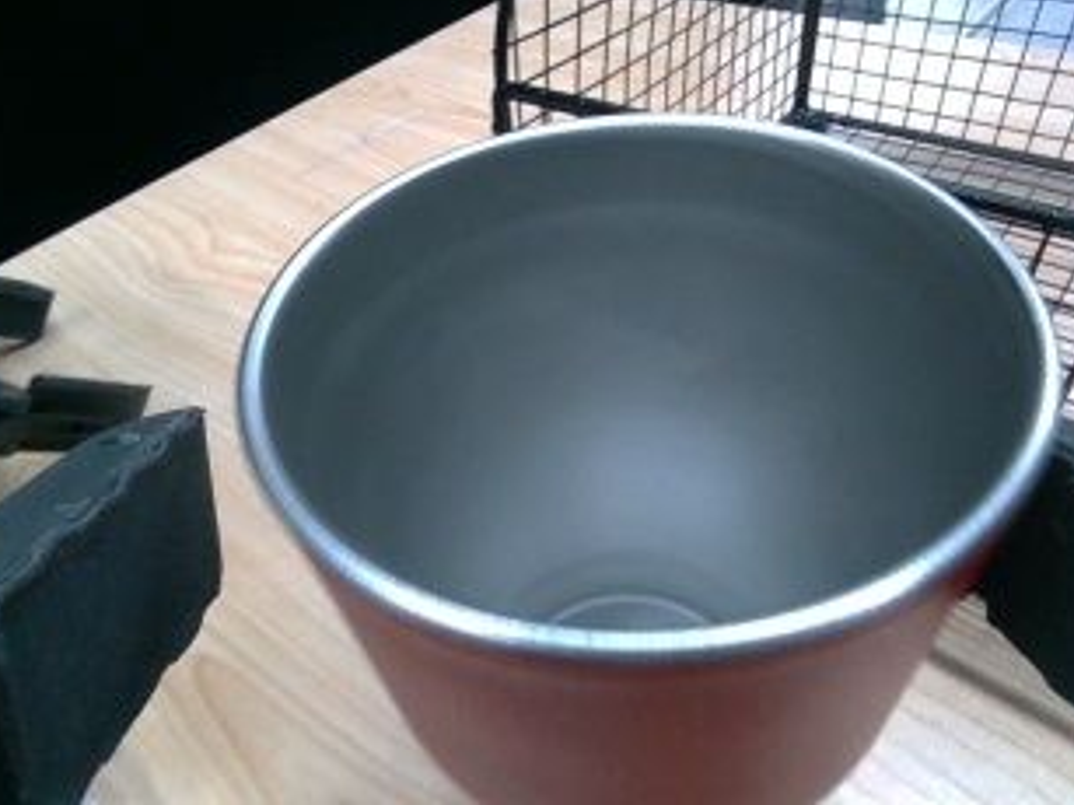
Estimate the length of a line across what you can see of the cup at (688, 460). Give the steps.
Actual span ≈ 6.8 cm
Edges: (250, 460), (1044, 460)
Span in the image = 1044 - 250 = 794 px
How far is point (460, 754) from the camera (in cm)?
8.3
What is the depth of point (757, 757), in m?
0.070
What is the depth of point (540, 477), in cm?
13.7
